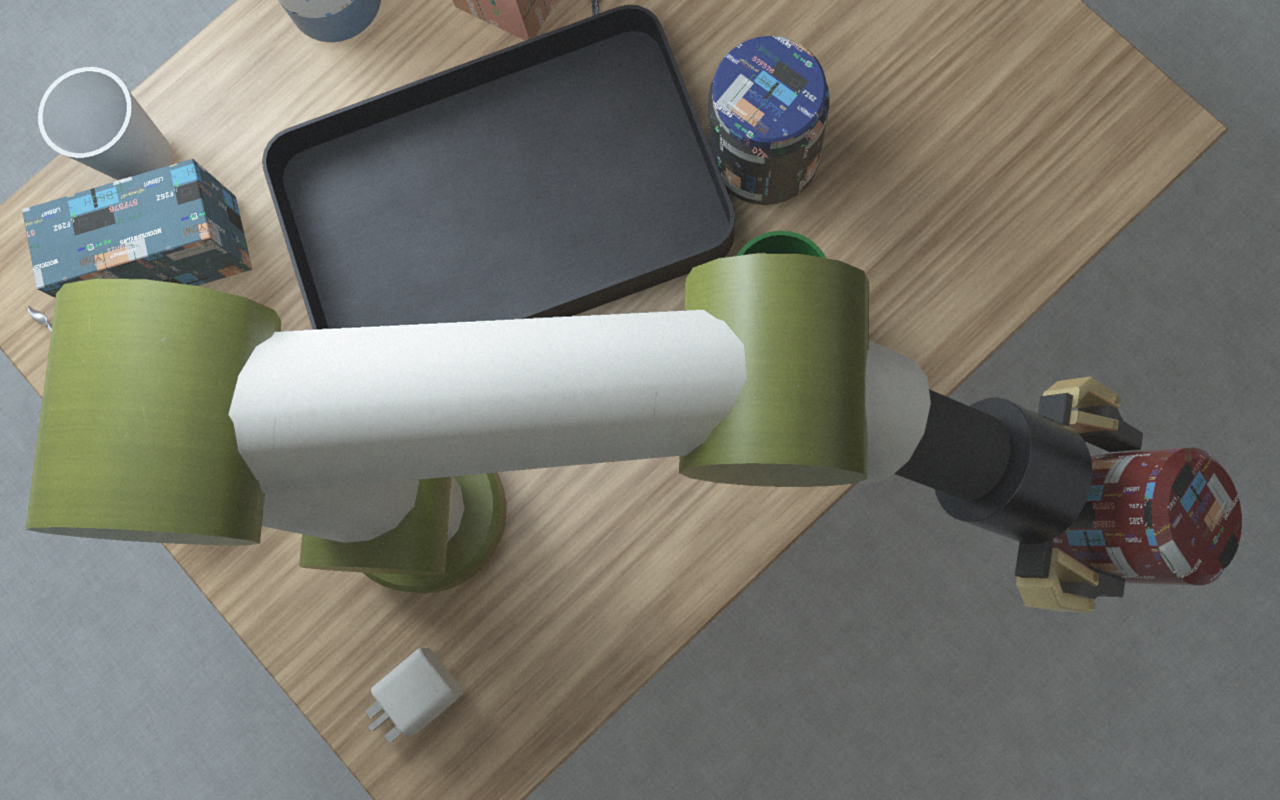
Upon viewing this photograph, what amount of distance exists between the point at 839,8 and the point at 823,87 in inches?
6.74

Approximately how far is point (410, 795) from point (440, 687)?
8.8 cm

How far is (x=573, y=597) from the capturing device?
0.89m

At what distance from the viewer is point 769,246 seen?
0.82 metres

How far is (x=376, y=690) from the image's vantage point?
0.85 meters

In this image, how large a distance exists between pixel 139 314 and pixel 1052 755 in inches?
49.01

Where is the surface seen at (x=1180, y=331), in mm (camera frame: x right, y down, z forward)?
(659, -84, 1509)

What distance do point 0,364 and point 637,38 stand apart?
42.78 inches

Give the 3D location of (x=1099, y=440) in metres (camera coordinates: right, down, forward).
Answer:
(0.268, 0.024, 0.721)

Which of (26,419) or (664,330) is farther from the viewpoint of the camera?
(26,419)

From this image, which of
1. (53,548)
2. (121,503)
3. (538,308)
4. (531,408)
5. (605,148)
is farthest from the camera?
(53,548)

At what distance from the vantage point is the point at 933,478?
63.8cm

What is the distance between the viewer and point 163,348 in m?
0.48

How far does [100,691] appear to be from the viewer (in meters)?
1.53

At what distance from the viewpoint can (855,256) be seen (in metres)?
0.92

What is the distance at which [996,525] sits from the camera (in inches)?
25.96

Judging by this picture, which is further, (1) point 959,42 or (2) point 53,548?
(2) point 53,548
